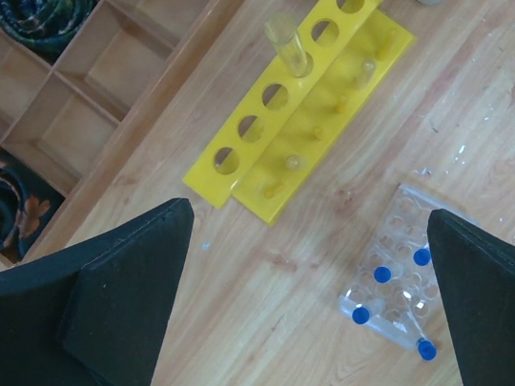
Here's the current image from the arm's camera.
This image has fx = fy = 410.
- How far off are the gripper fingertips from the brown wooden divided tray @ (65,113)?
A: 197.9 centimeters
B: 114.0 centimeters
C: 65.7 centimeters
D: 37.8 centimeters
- D: 37.8 centimeters
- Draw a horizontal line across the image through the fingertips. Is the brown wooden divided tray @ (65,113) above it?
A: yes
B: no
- A: yes
